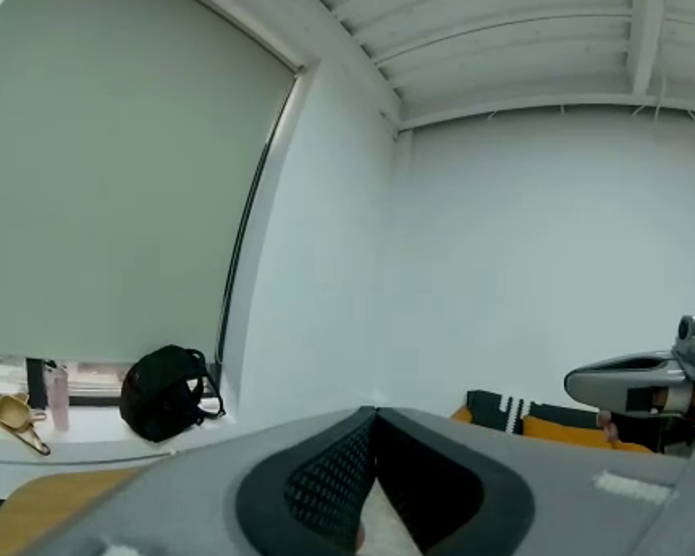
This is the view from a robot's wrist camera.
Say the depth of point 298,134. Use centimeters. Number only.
126.1
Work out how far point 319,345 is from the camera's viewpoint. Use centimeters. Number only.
146.8
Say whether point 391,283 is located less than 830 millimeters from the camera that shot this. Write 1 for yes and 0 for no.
0
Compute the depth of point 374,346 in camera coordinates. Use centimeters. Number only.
185.0
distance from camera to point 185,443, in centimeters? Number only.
84.5
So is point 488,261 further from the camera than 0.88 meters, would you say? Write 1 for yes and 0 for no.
1
